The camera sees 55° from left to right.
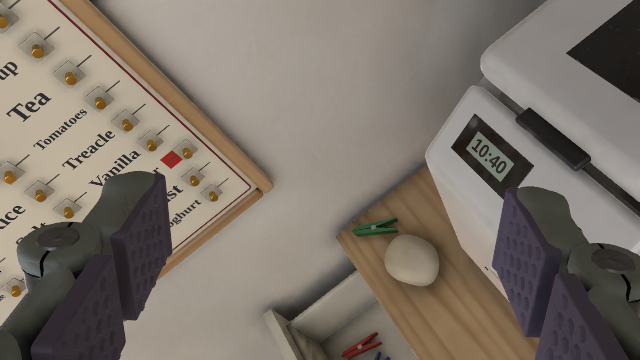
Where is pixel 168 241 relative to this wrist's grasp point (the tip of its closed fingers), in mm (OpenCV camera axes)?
(-40, 0, 10)

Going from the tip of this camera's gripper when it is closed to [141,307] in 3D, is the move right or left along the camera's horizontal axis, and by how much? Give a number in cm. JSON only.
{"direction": "left", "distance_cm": 4.1}

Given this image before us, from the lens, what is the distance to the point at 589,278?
111 millimetres

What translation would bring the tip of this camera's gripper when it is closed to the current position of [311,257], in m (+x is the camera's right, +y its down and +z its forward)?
(-0.016, 0.109, 0.833)

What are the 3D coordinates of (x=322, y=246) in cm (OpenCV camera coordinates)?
(0.4, 10.6, 96.7)

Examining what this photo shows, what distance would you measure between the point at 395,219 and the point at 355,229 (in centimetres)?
6.4

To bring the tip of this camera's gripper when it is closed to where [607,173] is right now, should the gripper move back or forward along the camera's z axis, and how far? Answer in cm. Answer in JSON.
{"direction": "forward", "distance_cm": 36.4}

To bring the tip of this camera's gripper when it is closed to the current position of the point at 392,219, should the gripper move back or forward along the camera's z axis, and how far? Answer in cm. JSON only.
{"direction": "forward", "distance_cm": 76.9}

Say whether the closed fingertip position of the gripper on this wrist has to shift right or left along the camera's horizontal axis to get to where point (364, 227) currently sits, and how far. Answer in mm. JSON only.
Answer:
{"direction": "right", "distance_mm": 65}

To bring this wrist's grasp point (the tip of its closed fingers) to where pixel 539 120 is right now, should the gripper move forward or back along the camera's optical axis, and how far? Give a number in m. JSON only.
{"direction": "forward", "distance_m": 0.413}

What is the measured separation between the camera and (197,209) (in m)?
0.775

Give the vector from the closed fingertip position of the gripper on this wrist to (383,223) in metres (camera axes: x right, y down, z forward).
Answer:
(0.092, 0.051, 0.773)

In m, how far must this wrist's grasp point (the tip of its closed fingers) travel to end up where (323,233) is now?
0.811

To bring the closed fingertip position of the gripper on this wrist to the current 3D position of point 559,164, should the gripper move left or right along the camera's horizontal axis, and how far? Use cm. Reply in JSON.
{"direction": "right", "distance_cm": 21.0}

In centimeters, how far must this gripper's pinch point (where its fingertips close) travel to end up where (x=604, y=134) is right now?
43.3

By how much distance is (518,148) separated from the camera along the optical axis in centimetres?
57.4

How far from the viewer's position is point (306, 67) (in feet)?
2.388

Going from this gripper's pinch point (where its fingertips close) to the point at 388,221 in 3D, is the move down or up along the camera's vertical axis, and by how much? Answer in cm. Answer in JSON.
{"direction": "down", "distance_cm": 4.7}
